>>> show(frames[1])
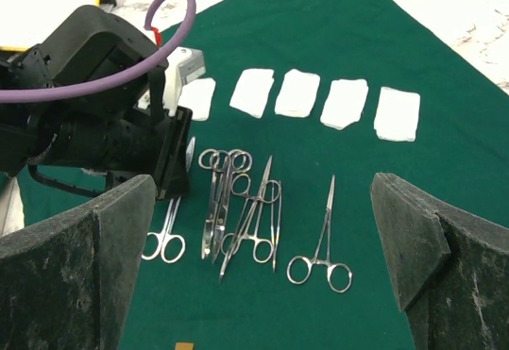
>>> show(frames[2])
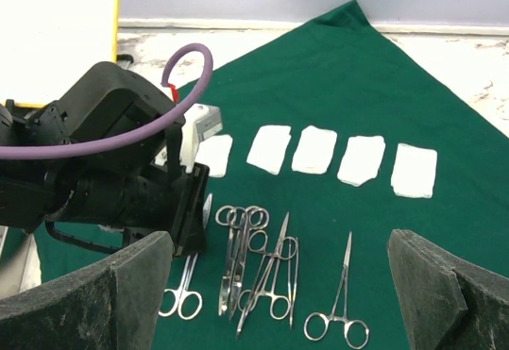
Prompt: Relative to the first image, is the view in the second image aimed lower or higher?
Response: higher

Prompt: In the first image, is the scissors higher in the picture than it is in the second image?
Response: yes

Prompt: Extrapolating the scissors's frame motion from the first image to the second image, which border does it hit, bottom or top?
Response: bottom

